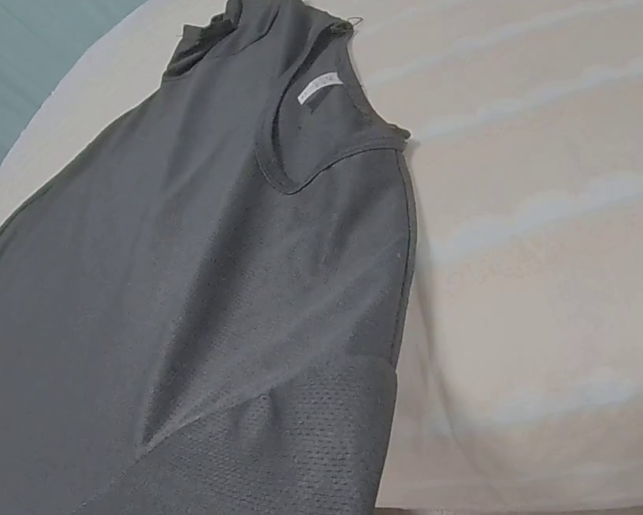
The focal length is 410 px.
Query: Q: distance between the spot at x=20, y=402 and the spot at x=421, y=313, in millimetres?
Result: 339 mm
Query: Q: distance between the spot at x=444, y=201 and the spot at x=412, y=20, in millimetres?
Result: 193 mm
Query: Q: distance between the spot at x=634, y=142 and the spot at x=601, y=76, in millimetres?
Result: 54 mm
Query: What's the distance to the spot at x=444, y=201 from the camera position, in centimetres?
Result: 18.5 cm
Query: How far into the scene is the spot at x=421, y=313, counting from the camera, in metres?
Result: 0.160 m
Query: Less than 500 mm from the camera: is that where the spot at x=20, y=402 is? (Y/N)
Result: Y
